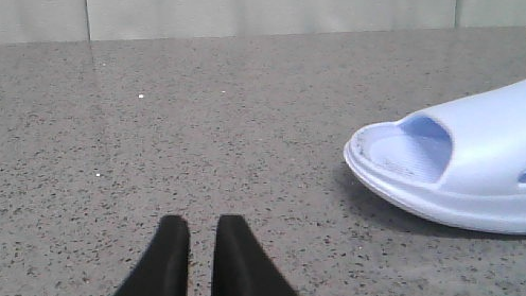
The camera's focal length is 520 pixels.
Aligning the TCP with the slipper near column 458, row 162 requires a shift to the right.
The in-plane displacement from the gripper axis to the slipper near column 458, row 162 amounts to 126 millimeters right and 44 millimeters down.
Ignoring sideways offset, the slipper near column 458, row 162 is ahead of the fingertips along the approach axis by 130 millimeters.
